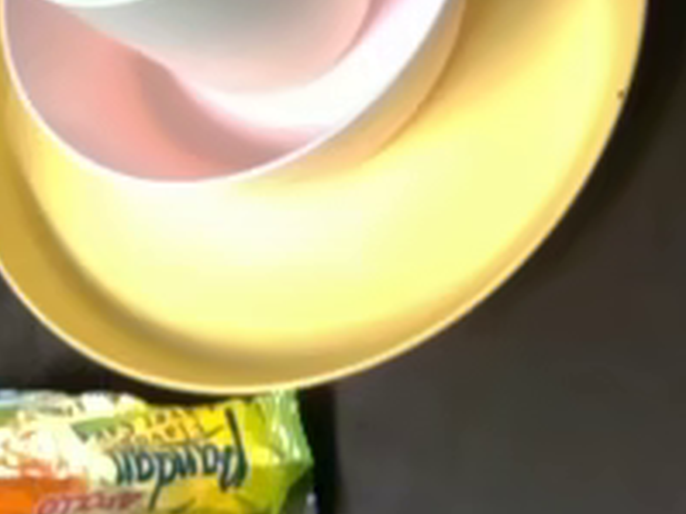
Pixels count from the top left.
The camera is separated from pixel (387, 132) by 11.1 in.
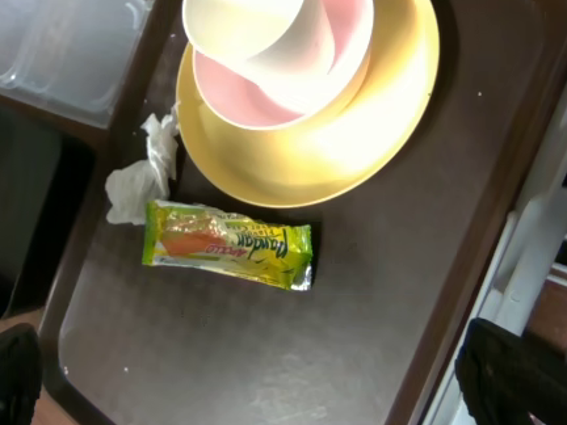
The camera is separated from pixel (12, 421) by 3.2 in.
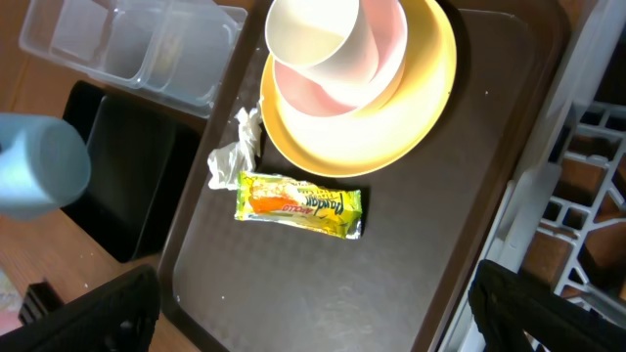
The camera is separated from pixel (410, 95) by 10.6 in.
